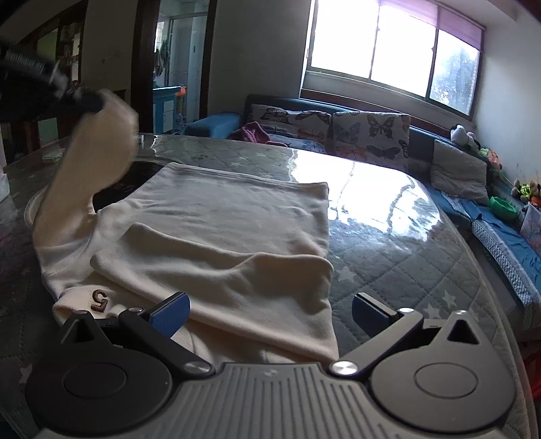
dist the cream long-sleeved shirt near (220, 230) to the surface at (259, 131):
1.45 meters.
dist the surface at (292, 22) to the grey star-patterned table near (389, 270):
2.11 meters.
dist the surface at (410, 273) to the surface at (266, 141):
1.45 meters.
